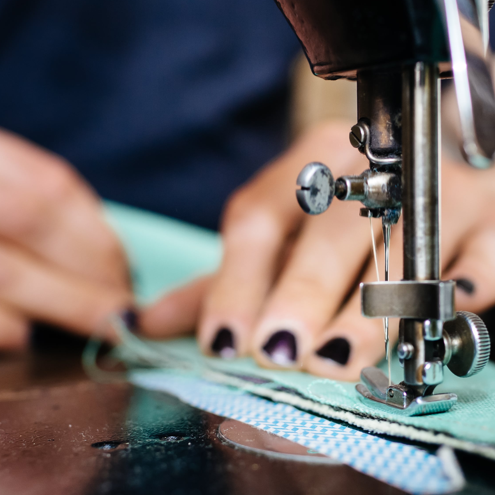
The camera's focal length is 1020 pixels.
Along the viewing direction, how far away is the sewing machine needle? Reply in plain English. 0.243 metres.
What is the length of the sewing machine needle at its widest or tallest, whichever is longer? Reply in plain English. Roughly 0.039 metres.
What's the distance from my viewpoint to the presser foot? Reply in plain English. Somewhere near 0.233 metres.
